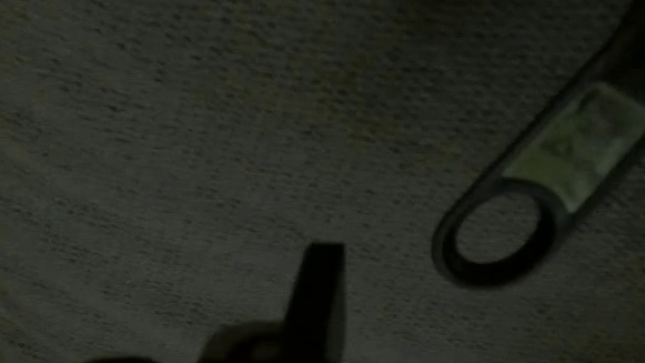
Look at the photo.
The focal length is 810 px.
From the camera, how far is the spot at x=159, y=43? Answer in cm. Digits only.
20.4

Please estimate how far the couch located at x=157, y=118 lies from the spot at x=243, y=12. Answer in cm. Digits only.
4.5

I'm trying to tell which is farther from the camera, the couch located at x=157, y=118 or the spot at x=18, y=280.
spot at x=18, y=280

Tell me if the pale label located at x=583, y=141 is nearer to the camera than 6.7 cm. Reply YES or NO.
NO

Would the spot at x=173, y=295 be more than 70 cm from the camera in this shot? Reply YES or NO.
NO

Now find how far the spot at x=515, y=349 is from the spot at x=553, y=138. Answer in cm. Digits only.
11.7

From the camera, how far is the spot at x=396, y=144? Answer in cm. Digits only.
20.4

